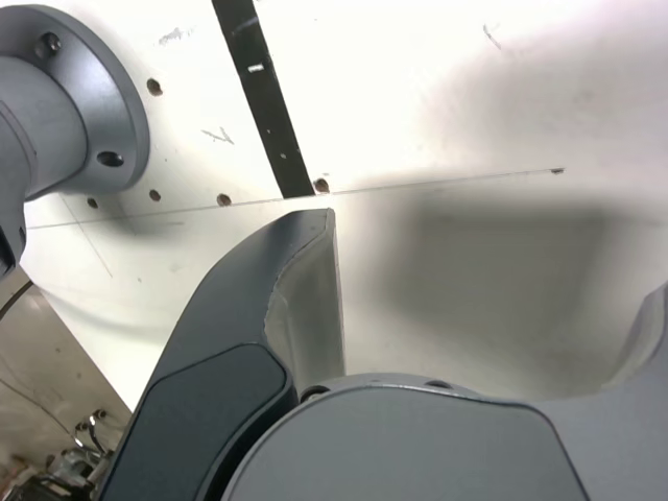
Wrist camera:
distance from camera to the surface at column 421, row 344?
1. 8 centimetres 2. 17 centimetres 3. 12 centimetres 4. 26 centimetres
4
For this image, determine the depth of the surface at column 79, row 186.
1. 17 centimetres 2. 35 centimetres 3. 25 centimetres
3
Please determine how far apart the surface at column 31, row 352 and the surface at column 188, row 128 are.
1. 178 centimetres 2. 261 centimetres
2
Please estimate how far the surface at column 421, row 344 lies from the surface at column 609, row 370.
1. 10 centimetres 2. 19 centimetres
1
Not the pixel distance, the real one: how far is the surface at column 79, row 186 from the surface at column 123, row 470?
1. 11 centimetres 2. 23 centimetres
2
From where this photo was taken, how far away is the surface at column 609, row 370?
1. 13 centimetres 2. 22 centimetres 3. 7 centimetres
2
